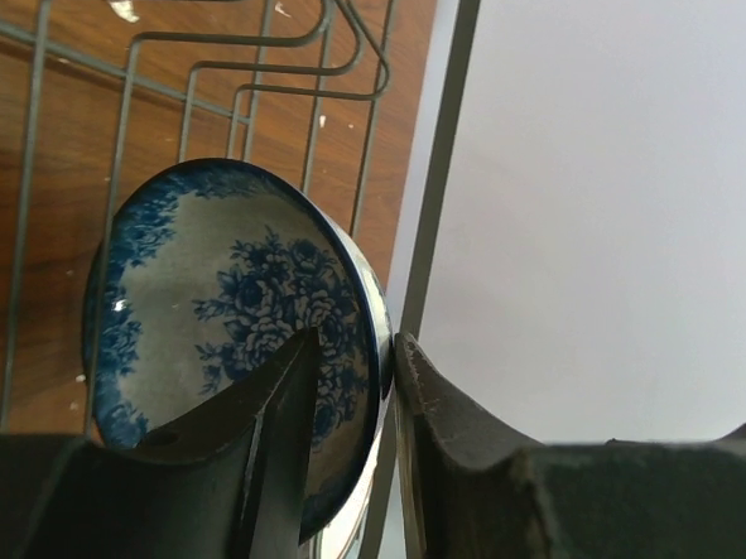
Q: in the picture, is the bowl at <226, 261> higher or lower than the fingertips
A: higher
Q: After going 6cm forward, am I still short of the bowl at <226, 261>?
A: nope
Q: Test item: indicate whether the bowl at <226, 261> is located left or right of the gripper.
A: left
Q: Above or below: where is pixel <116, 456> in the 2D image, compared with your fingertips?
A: below
